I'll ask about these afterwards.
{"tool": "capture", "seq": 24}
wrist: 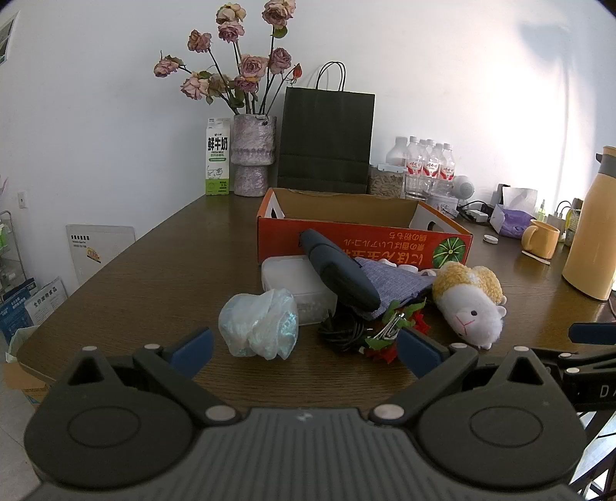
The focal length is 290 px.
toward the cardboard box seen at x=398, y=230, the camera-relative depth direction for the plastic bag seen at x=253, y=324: farther
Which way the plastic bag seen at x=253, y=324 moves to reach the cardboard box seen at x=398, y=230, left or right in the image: right.
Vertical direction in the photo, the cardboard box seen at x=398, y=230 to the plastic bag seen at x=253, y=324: down.
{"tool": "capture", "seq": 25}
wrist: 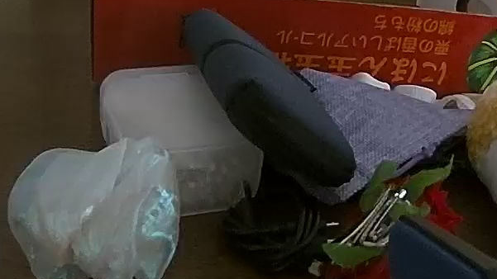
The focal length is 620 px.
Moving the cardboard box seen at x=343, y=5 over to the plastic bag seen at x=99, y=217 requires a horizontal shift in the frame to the left.
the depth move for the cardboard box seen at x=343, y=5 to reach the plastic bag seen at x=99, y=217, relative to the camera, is closer
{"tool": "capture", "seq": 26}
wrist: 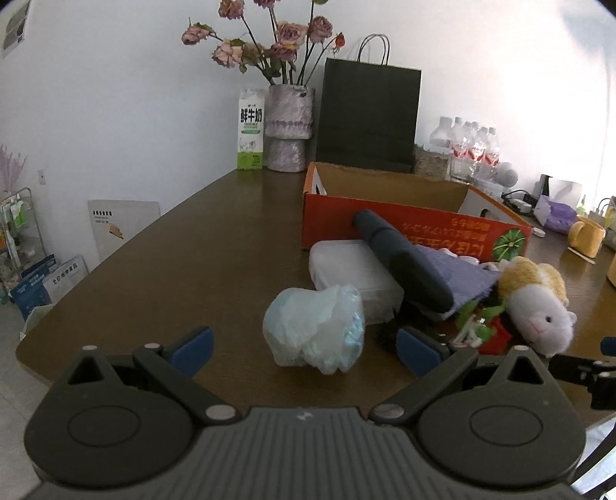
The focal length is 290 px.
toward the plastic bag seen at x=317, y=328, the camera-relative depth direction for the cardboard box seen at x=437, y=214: closer
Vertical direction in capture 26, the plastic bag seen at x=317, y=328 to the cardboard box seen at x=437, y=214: up.
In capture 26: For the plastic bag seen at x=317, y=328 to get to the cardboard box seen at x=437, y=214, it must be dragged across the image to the right.
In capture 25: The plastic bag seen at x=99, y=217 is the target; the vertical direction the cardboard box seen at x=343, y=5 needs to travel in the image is down.
